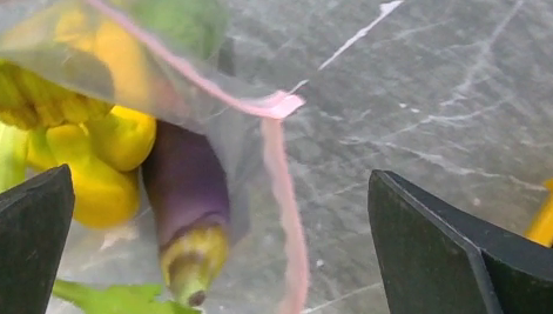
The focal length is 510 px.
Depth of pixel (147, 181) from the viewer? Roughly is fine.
It's about 27 cm away.
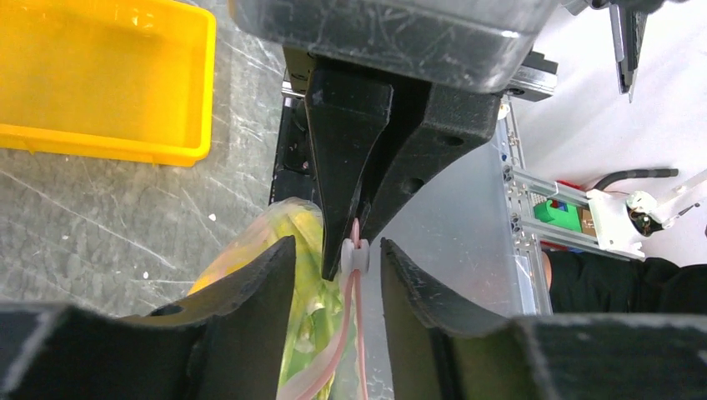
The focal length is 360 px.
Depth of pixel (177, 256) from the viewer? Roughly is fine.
It's about 45 cm away.
